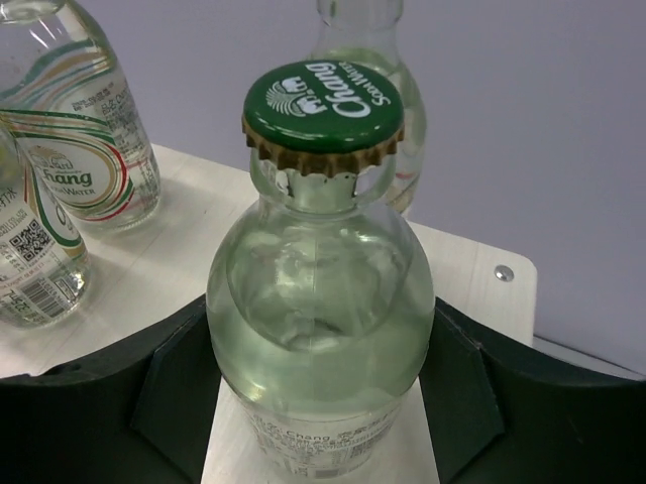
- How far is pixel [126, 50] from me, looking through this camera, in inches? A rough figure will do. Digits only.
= 20
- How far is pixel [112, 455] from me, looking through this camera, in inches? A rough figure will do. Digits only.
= 3
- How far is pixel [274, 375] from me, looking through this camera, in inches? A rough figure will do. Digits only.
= 4
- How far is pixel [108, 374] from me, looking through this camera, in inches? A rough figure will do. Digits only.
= 3
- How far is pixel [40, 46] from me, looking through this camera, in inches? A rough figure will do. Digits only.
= 7
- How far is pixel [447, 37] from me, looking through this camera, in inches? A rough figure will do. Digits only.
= 14
